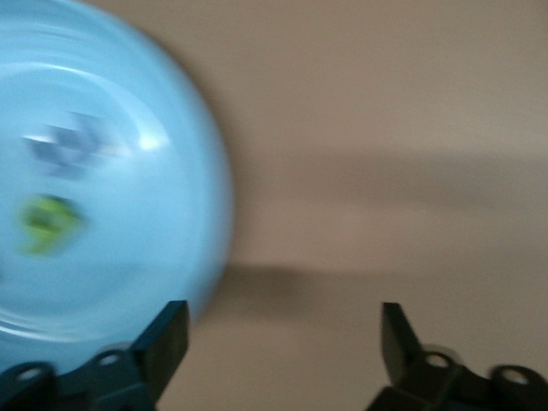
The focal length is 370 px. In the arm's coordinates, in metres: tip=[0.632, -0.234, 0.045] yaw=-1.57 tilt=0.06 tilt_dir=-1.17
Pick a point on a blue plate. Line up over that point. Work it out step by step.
Blue plate: pixel (117, 190)
Where the gripper would land: (284, 292)
Gap right in the image ≈ -0.086 m
Gap up in the image ≈ 0.061 m
Image right, in the arm's axes = (cos(yaw), sin(yaw)) = (cos(-1.57), sin(-1.57)) = (0.001, -1.000)
Image up, in the arm's axes = (-sin(yaw), cos(yaw)) = (1.000, 0.001)
Move = gap right × image right + gap up × image up = -0.086 × (0.001, -1.000) + 0.061 × (1.000, 0.001) = (0.061, 0.086) m
Target = tip + move = (0.632, -0.234) + (0.061, 0.086) = (0.693, -0.148) m
Length of the move = √(0.061² + 0.086²) = 0.105 m
Lined up already (within 0.02 m)? 0.105 ≥ 0.02, so no
